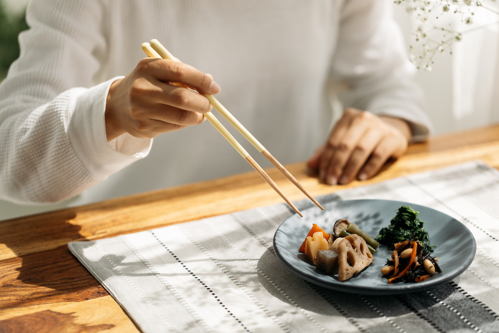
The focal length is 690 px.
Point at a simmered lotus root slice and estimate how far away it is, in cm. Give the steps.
Location: (352, 256)
Edge pixels: (343, 280), (359, 236)
Size in the image = √((359 − 343)² + (280 − 236)²) = 47 px
Physical size ≈ 4.9 cm
Distance = focal length × physical size ÷ size in the image = 690 × 4.9 ÷ 47 = 71.9 cm
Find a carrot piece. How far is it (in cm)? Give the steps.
Location: (408, 266)
Edge pixels: (390, 283), (417, 243)
Size in the image = √((417 − 390)² + (283 − 243)²) = 48 px
Physical size ≈ 4.9 cm
Distance = focal length × physical size ÷ size in the image = 690 × 4.9 ÷ 48 = 70.4 cm
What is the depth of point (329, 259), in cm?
71.0
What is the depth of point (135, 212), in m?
0.93
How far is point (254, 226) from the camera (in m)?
0.87
